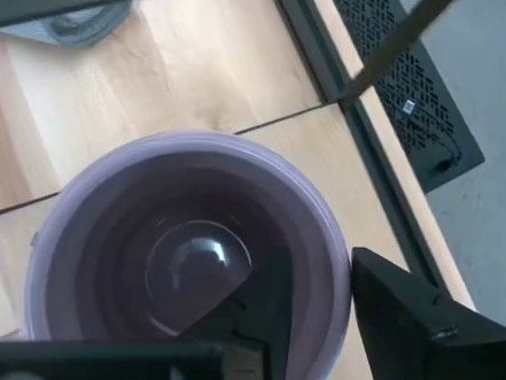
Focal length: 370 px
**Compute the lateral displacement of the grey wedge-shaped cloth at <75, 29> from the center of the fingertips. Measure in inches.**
Left 5.6 inches

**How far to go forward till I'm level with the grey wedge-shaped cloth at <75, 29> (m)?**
Approximately 0.157 meters

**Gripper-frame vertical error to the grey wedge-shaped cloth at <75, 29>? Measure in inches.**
Up 2.9 inches

